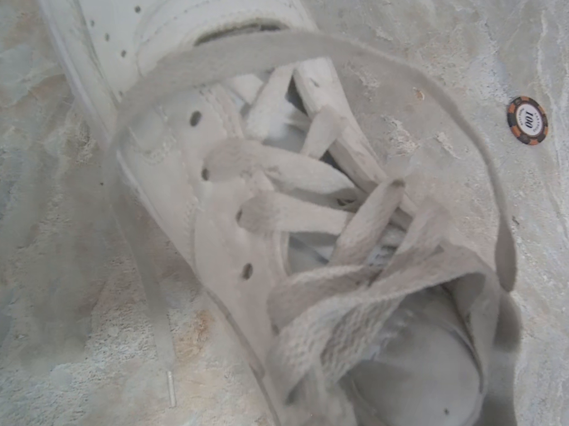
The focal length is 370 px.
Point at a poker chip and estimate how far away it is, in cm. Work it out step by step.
Location: (528, 121)
Edge pixels: (516, 97), (538, 143)
Apparent size = sqrt((538 - 516)**2 + (143 - 97)**2) = 51 px
True size ~ 3.9 cm
Depth = focal length * true size / apparent size = 370 * 3.9 / 51 = 28.3 cm
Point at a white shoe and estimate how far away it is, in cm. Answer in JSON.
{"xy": [160, 3], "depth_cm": 13.3}
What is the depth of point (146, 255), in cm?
20.3
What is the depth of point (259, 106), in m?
0.13
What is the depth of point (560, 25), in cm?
34.2
